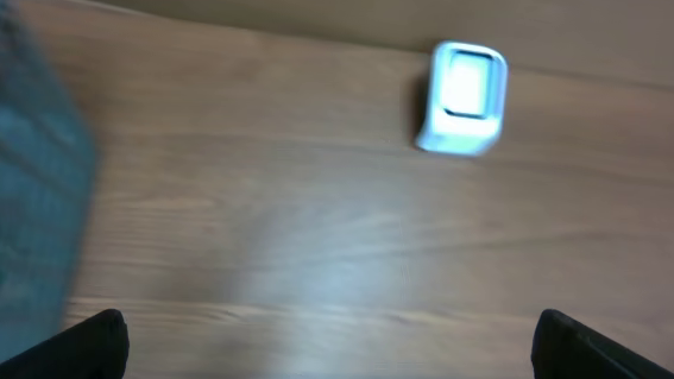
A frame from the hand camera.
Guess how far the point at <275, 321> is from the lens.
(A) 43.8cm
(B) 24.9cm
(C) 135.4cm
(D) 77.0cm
A
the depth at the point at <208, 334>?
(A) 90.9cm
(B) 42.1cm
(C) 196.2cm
B
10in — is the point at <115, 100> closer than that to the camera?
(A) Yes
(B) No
B
